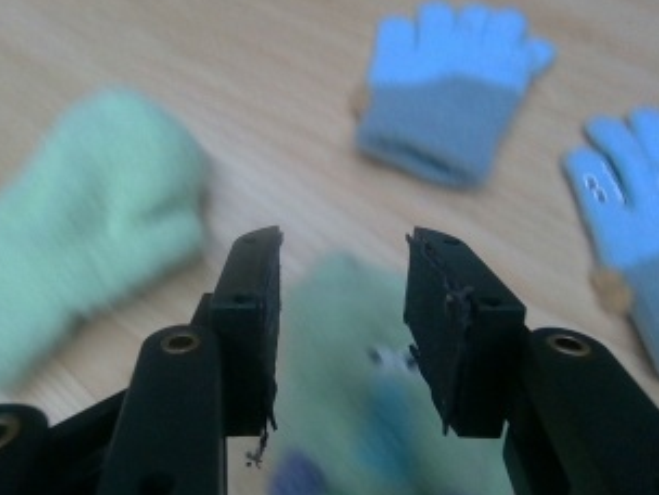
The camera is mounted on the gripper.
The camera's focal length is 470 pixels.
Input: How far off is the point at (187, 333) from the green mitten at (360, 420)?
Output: 0.098 m
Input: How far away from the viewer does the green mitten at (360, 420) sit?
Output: 0.156 m
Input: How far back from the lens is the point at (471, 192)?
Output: 0.209 m
